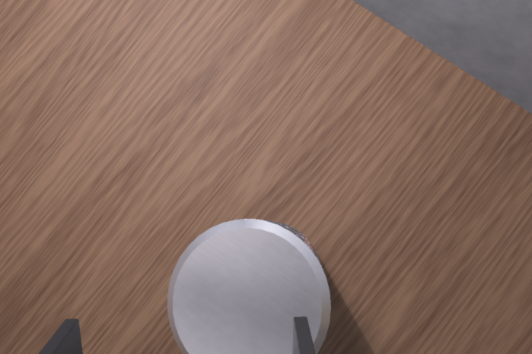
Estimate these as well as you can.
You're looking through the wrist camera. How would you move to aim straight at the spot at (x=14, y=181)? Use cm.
Left 17.2 centimeters and up 0.2 centimeters.
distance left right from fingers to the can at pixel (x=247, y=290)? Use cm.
Right 1.9 centimeters.
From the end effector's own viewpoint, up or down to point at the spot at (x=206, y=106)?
Up.
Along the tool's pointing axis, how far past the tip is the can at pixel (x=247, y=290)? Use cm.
4.4 centimeters.
